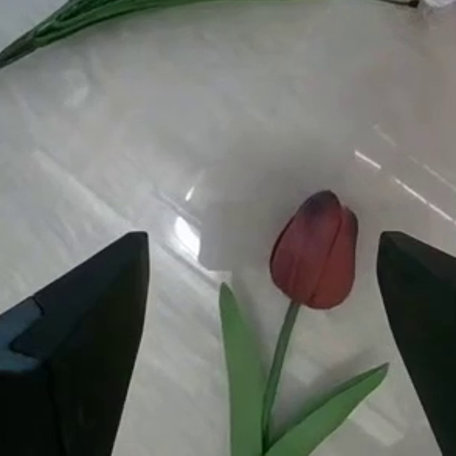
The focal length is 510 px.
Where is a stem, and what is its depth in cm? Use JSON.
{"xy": [295, 306], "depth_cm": 22.1}
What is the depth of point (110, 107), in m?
0.244
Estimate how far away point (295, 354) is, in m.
0.225
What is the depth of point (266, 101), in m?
0.232
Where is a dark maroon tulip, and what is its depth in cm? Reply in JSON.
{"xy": [312, 262], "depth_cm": 20.1}
